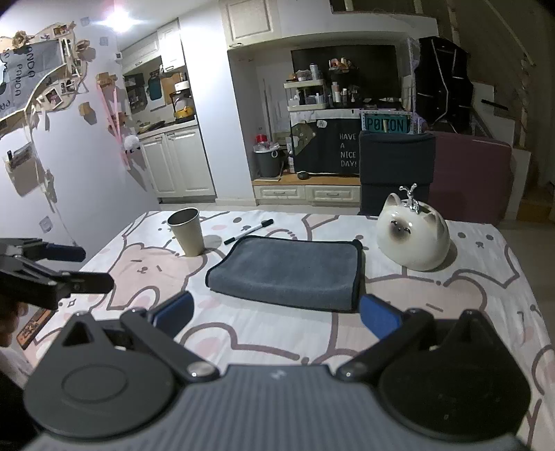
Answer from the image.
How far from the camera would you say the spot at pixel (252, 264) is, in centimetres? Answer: Around 54.9 cm.
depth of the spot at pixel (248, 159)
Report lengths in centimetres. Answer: It's roughly 229.2 cm from the lens.
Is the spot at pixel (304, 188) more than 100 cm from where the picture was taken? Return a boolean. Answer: true
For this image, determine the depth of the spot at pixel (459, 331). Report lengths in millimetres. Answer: Depth: 67 mm.
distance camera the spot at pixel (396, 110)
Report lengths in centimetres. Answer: Depth: 171.9 cm.
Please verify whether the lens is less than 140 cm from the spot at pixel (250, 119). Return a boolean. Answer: false
